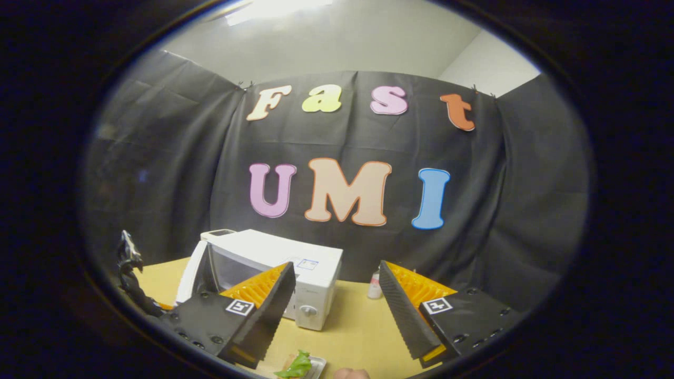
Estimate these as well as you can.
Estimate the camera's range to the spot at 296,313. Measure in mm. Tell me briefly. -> Depth: 333 millimetres.
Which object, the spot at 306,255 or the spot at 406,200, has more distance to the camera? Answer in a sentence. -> That's the spot at 406,200.
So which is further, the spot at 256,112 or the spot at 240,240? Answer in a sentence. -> I think the spot at 256,112.
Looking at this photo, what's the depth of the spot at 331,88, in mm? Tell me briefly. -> 733 millimetres from the camera.
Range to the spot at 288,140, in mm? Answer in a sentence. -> I'd estimate 762 millimetres.
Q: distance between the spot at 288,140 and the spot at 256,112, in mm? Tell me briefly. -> Around 366 millimetres.
